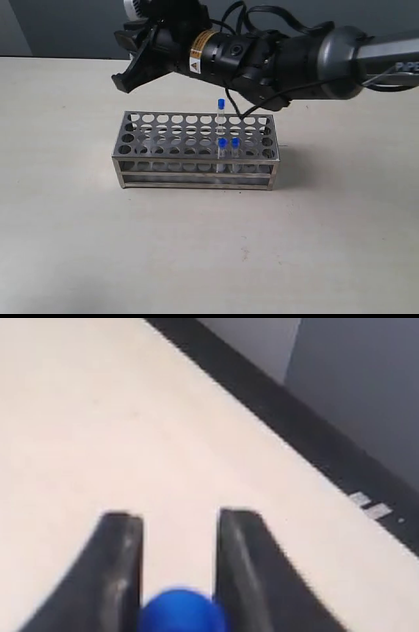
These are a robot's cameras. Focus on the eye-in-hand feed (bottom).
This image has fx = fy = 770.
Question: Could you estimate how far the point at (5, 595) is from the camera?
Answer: around 43.6 centimetres

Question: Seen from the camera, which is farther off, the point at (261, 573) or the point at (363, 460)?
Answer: the point at (363, 460)

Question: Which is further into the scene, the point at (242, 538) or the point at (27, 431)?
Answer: the point at (27, 431)

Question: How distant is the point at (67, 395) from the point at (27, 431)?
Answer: around 6.0 centimetres

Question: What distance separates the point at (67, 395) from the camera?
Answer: around 60.5 centimetres

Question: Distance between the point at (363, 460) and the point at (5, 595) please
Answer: around 62.8 centimetres

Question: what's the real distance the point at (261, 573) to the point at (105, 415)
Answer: around 50.6 centimetres

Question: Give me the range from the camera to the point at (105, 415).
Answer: around 59.4 centimetres

